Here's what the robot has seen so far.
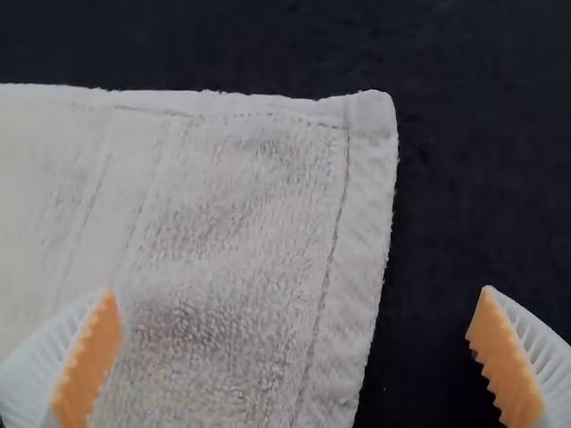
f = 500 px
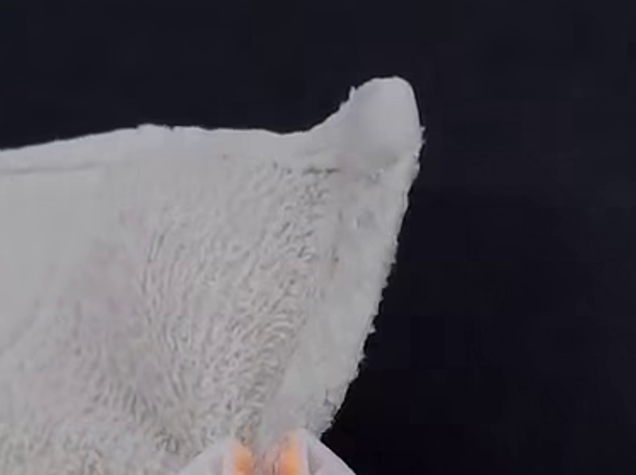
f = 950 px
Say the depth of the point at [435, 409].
I'd say 19.2 centimetres.
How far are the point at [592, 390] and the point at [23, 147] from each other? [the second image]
I get 15.5 centimetres.
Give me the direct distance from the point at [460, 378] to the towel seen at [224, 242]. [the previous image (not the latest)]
I get 7.3 centimetres.
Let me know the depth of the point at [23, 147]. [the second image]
About 23.7 centimetres.
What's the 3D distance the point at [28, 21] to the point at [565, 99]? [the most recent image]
Straight line: 15.4 centimetres.
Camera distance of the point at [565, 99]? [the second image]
That's 22.0 centimetres.
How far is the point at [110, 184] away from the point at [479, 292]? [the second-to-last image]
That's roughly 11.4 centimetres.
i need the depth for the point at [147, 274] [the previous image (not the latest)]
Depth: 13.0 centimetres.
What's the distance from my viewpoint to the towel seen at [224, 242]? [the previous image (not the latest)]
Somewhere near 13.3 centimetres.
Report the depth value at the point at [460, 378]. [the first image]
The depth is 11.2 centimetres.
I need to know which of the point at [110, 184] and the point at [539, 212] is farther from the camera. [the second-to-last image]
I'd go with the point at [110, 184].
